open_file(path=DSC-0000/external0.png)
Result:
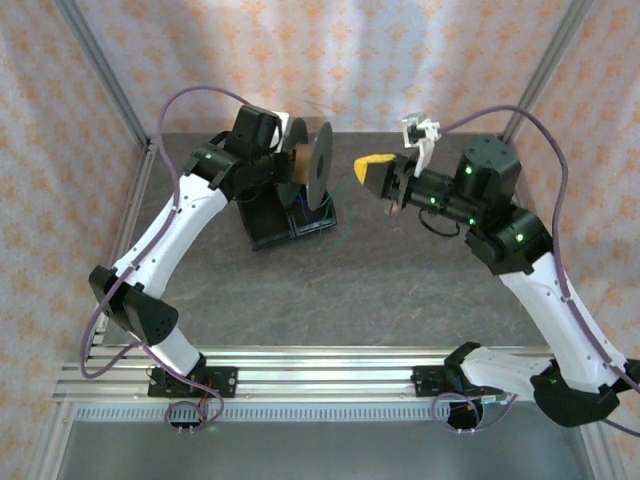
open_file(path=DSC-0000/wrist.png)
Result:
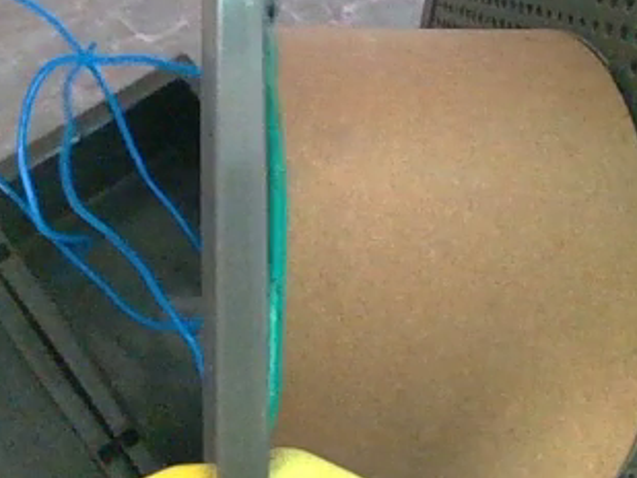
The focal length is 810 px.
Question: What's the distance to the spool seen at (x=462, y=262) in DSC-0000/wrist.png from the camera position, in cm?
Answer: 11.3cm.

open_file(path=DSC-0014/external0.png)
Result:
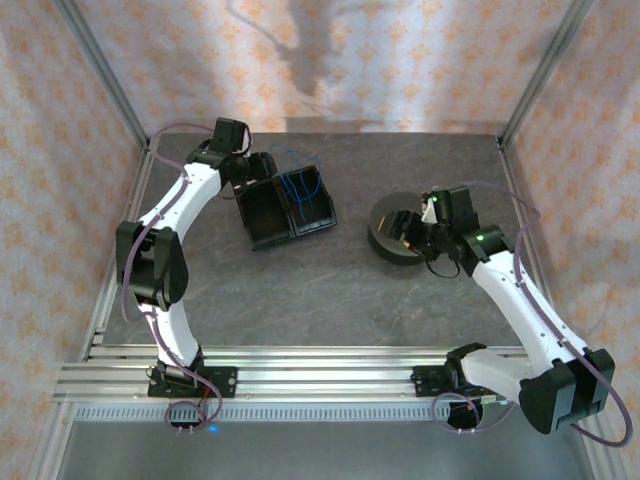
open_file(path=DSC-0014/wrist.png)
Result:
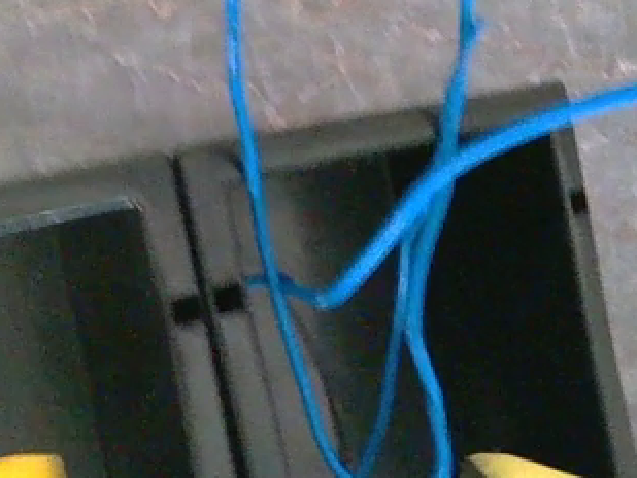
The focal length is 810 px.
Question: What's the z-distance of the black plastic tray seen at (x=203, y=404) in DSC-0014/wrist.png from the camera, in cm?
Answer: 17.4cm.

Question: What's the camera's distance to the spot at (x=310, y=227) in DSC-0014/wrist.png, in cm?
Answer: 27.9cm.

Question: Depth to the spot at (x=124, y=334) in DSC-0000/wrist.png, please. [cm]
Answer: 39.0cm.

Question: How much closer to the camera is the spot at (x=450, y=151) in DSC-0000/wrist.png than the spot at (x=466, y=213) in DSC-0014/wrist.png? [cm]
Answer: 14.7cm.

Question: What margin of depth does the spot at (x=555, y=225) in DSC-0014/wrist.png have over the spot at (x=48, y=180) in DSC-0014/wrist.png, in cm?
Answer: 7.5cm.

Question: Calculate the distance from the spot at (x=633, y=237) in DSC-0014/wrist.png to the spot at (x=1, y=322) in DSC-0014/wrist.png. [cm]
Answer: 26.7cm.

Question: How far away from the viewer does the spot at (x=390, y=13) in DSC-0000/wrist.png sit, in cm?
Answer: 48.1cm.

